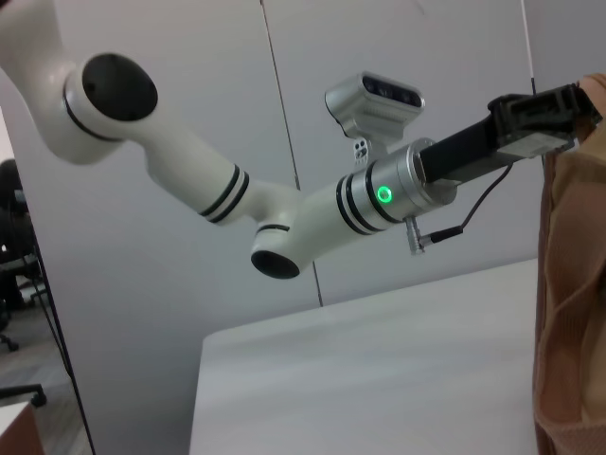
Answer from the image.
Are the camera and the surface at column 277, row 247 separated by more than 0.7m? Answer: no
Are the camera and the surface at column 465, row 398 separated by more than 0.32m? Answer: yes
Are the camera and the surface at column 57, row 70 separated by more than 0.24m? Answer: yes
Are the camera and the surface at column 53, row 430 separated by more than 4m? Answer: no
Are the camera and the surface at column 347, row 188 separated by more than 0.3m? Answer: yes
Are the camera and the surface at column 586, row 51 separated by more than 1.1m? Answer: no
